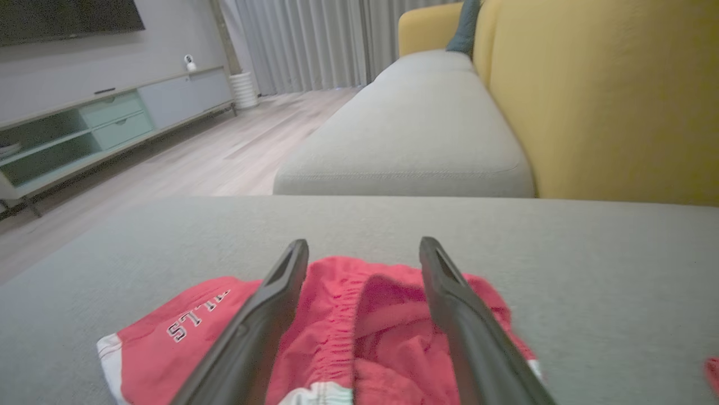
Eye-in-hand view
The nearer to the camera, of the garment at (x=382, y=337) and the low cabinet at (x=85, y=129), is the garment.
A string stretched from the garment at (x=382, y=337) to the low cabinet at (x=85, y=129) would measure 246 cm.
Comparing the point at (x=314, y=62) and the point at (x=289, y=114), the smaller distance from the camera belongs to the point at (x=289, y=114).
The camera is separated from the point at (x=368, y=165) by 57 cm.
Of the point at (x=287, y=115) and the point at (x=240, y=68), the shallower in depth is the point at (x=287, y=115).
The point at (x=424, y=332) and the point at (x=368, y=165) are 44 cm apart.
